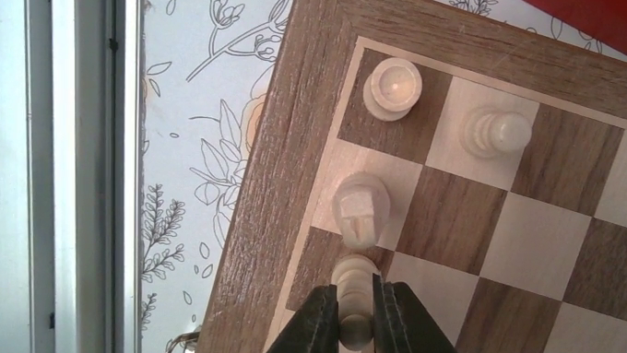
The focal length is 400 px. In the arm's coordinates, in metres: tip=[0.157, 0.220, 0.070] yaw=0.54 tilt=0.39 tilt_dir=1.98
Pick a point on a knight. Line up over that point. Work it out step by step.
Knight: pixel (361, 208)
Going straight down, the gripper lands at: (363, 306)
Error right in the picture ~ 0.000 m
Error up in the picture ~ 0.023 m
Picture right, in the arm's axes = (cos(yaw), sin(yaw)) = (cos(0.54), sin(0.54)) = (0.858, 0.514)
Picture up, in the arm's axes = (-sin(yaw), cos(yaw)) = (-0.514, 0.858)
Move = error right * picture right + error up * picture up = 0.000 * (0.858, 0.514) + 0.023 * (-0.514, 0.858) = (-0.012, 0.020) m
Target = tip + move = (0.157, 0.220) + (-0.012, 0.020) = (0.145, 0.240) m
Length of the move = sqrt((-0.012)**2 + 0.020**2) = 0.023 m
Lined up before the move (within 0.02 m)? 0.023 >= 0.02, so no
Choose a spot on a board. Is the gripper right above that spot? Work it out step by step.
Board: pixel (266, 180)
Going straight down, the gripper lands at: (363, 306)
Error right in the picture ~ -0.031 m
Error up in the picture ~ 0.028 m
Picture right, in the arm's axes = (cos(yaw), sin(yaw)) = (cos(0.54), sin(0.54)) = (0.858, 0.514)
Picture up, in the arm's axes = (-sin(yaw), cos(yaw)) = (-0.514, 0.858)
Move = error right * picture right + error up * picture up = -0.031 * (0.858, 0.514) + 0.028 * (-0.514, 0.858) = (-0.041, 0.008) m
Target = tip + move = (0.157, 0.220) + (-0.041, 0.008) = (0.116, 0.228) m
Length of the move = sqrt((-0.041)**2 + 0.008**2) = 0.042 m
Lined up (within 0.02 m)? 0.042 >= 0.02, so no
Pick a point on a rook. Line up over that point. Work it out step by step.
Rook: pixel (396, 89)
Going straight down, the gripper lands at: (363, 306)
Error right in the picture ~ 0.009 m
Error up in the picture ~ 0.053 m
Picture right, in the arm's axes = (cos(yaw), sin(yaw)) = (cos(0.54), sin(0.54)) = (0.858, 0.514)
Picture up, in the arm's axes = (-sin(yaw), cos(yaw)) = (-0.514, 0.858)
Move = error right * picture right + error up * picture up = 0.009 * (0.858, 0.514) + 0.053 * (-0.514, 0.858) = (-0.020, 0.050) m
Target = tip + move = (0.157, 0.220) + (-0.020, 0.050) = (0.137, 0.270) m
Length of the move = sqrt((-0.020)**2 + 0.050**2) = 0.054 m
Lined up before the move (within 0.02 m)? 0.054 >= 0.02, so no
